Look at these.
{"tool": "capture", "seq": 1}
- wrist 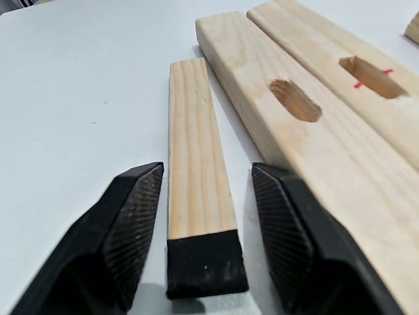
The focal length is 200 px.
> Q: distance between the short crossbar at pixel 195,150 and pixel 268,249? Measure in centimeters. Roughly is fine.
5 cm
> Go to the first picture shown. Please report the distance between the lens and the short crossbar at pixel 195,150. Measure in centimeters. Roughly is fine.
10 cm
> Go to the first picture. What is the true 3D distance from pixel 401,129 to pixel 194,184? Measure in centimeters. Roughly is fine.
10 cm
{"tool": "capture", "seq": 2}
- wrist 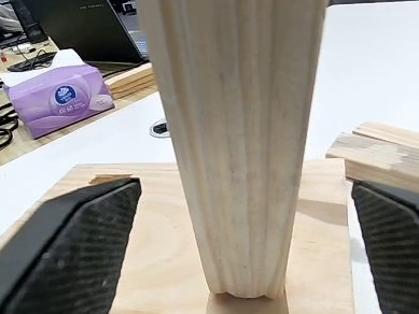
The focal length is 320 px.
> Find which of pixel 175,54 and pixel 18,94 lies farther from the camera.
pixel 18,94
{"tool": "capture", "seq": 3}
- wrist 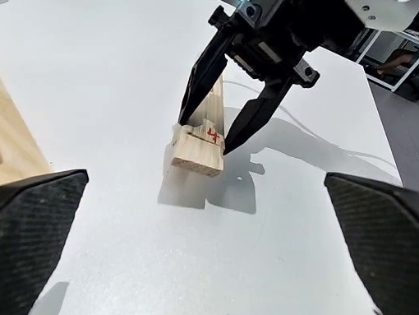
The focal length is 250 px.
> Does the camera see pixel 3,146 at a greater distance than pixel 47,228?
yes
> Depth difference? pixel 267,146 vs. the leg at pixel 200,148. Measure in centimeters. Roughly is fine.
11 cm
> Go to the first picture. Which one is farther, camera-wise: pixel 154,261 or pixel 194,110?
pixel 194,110
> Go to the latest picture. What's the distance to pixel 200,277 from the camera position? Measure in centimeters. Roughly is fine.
14 cm
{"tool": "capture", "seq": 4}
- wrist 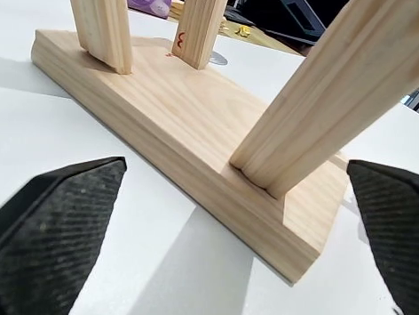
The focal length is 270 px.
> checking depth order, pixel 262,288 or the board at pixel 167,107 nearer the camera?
pixel 262,288
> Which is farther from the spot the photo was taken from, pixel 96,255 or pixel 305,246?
pixel 305,246
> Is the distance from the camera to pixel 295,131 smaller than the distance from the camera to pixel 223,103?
yes
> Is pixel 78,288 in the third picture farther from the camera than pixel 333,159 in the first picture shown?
yes
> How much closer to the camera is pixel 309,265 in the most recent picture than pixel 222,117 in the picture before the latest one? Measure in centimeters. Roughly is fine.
8 cm
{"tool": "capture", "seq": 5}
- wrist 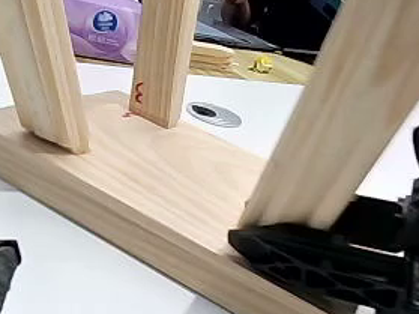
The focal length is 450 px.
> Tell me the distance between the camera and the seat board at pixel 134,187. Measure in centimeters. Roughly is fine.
25 cm
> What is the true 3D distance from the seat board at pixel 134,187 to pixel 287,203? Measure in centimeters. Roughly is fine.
9 cm
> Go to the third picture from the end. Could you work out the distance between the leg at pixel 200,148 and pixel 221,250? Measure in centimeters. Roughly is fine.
7 cm
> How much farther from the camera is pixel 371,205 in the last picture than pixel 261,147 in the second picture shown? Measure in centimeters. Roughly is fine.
11 cm
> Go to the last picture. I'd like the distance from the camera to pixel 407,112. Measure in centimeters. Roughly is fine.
16 cm
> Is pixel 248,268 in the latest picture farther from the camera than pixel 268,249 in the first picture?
yes
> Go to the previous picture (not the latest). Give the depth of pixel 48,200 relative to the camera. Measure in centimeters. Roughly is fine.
6 cm
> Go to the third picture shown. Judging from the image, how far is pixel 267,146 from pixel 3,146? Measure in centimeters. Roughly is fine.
23 cm
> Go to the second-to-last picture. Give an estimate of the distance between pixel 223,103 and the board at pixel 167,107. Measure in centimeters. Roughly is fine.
6 cm
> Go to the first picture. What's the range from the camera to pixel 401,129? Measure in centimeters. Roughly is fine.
9 cm
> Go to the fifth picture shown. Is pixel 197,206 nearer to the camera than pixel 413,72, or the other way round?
pixel 413,72
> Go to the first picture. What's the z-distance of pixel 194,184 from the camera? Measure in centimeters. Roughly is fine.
9 cm
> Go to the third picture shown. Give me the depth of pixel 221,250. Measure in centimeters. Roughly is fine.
16 cm
